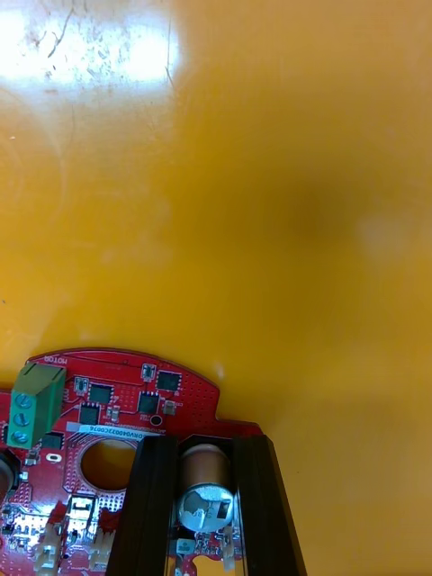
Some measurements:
the camera and the gripped circuit board at (116, 418) more than 0.2 metres apart?
A) No
B) Yes
-> A) No
Depth reading at the spot at (89, 506)?
A) 0.21 metres
B) 0.05 metres
C) 0.02 metres
D) 0.10 metres
-> D) 0.10 metres
Check which of the spot at (158, 204) and the spot at (51, 512) is farther from the camera.
A) the spot at (51, 512)
B) the spot at (158, 204)
-> A) the spot at (51, 512)
Quick one: depth of the spot at (386, 434)?
A) 0.03 metres
B) 0.06 metres
C) 0.11 metres
-> C) 0.11 metres
Compute the depth of the spot at (68, 395) in camera coordinates.
A) 0.06 metres
B) 0.03 metres
C) 0.10 metres
D) 0.16 metres
-> C) 0.10 metres
